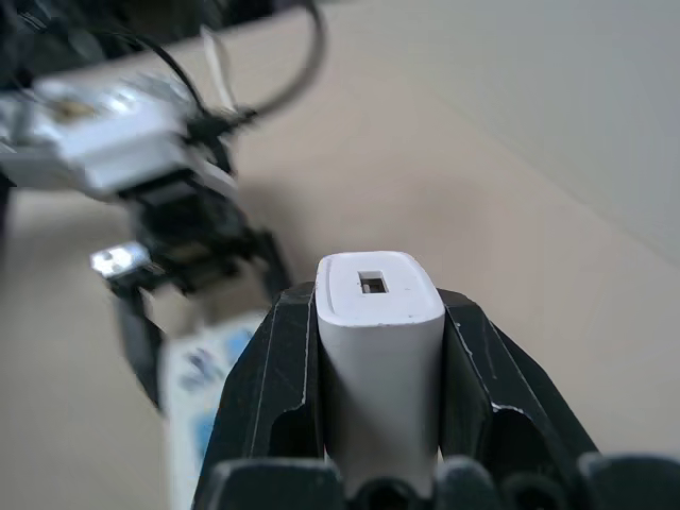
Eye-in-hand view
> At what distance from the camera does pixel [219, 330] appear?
It's roughly 202 mm from the lens.
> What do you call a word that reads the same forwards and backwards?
A word that reads the same forwards and backwards is called a palindrome.
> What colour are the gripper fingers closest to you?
The gripper fingers closest to you are black.
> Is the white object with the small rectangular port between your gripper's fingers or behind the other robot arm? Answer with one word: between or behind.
Between.
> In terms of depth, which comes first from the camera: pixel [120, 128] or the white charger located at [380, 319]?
Going with the white charger located at [380, 319].
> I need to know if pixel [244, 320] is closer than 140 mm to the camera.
No.
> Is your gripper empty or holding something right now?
Your gripper is holding something.
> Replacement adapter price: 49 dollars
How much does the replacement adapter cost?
The replacement adapter costs 49 dollars.
